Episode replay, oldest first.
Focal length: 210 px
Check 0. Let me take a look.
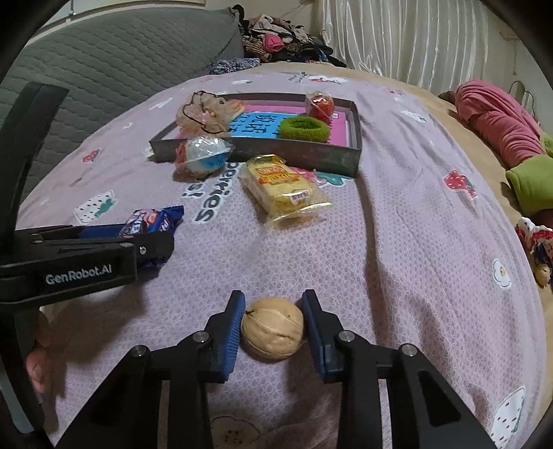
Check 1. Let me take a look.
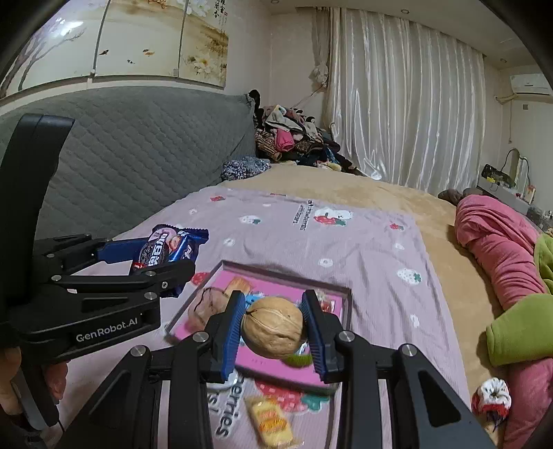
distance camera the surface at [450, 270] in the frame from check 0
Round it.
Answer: 5 inches
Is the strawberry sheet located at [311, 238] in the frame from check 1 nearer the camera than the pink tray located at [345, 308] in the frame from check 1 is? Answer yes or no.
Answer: no
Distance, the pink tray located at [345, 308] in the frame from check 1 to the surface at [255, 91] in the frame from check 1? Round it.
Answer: 84 inches
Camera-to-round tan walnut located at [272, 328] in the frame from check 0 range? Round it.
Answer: 4 inches
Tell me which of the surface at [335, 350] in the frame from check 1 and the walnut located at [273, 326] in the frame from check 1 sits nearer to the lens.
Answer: the surface at [335, 350] in the frame from check 1
